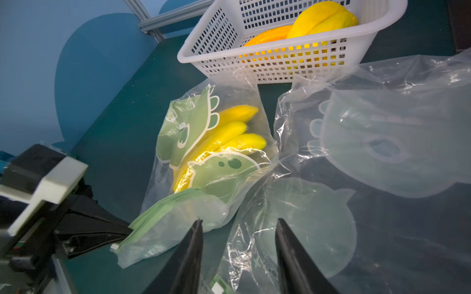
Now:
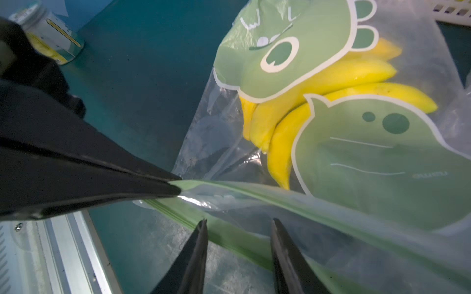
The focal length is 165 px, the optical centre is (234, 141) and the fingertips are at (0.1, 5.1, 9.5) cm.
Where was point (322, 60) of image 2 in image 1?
[195, 138]
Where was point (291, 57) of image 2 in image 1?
[187, 137]
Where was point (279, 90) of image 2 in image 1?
[180, 160]
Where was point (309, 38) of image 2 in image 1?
[193, 124]
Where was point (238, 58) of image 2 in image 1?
[170, 140]
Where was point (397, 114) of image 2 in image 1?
[233, 159]
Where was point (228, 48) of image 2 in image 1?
[164, 136]
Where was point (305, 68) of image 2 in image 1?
[190, 143]
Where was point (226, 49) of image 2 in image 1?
[162, 137]
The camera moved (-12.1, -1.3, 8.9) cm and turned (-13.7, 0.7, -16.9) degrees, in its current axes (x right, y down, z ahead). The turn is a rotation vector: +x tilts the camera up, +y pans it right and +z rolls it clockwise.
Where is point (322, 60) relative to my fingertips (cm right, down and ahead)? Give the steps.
Same point in image 1: (195, 138)
Lens distortion: small
With the camera's turn undone = (195, 138) rotated by (13.7, -0.7, 16.9) degrees = (200, 86)
Disparity in x = 200 − 322 = -122 px
Pixels from centre = 200 − 234 = -34 px
Depth = (focal length × move right − pixels from centre × move ahead) ÷ disparity = (165 × (-12.1) − (-34) × 8.9) ÷ (-122) = (-1996.5 − (-302.6)) ÷ (-122) = -1693.9 ÷ (-122) = 13.9 cm
Right of the camera ≈ 7.4 cm
Down from the camera ≈ -6.4 cm
Offset = (right, down, depth) − fingertips = (7.4, -6.4, 13.9) − (0.1, 5.1, 9.5) = (7.3, -11.5, 4.4) cm
Would closing now pinch that exact spot? no
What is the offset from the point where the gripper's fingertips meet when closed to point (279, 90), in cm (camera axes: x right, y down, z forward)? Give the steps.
Same point in image 1: (180, 160)
Lens distortion: small
With the camera's turn undone = (180, 160) rotated by (13.7, -0.7, 16.9) degrees = (180, 104)
Disparity in x = 180 − 279 = -99 px
Pixels from centre = 180 − 234 = -54 px
Depth = (focal length × move right − pixels from centre × move ahead) ÷ disparity = (165 × (-12.1) − (-54) × 8.9) ÷ (-99) = (-1996.5 − (-480.6)) ÷ (-99) = -1515.9 ÷ (-99) = 15.3 cm
Right of the camera ≈ 4.2 cm
Down from the camera ≈ -4.5 cm
Offset = (right, down, depth) − fingertips = (4.2, -4.5, 15.3) − (0.1, 5.1, 9.5) = (4.1, -9.6, 5.8) cm
Would closing now pinch that exact spot? no
